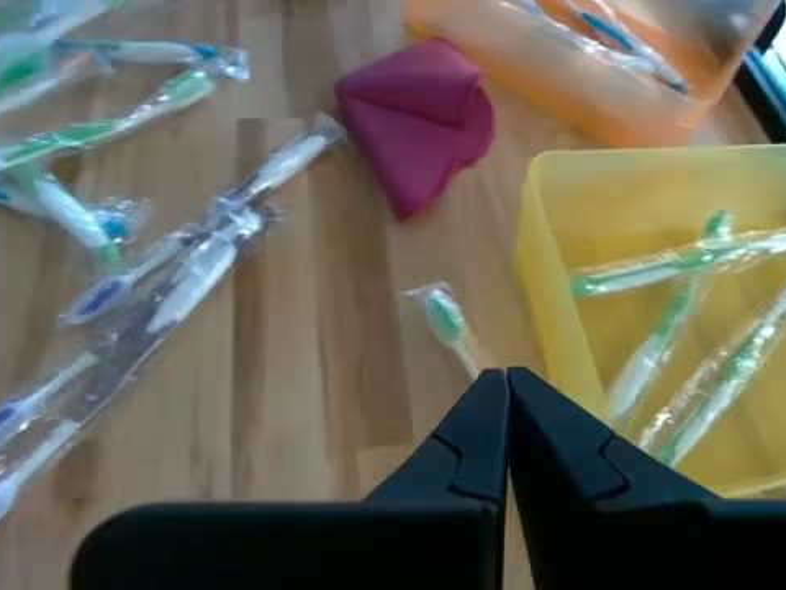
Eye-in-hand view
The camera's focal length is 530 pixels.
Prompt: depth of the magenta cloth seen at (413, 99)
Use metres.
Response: 0.357 m

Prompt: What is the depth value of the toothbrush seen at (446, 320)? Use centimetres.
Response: 28.4 cm

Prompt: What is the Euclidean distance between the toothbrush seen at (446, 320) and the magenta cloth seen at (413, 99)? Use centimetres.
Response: 16.5 cm

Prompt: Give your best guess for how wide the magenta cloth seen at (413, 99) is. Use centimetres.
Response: 9.4 cm

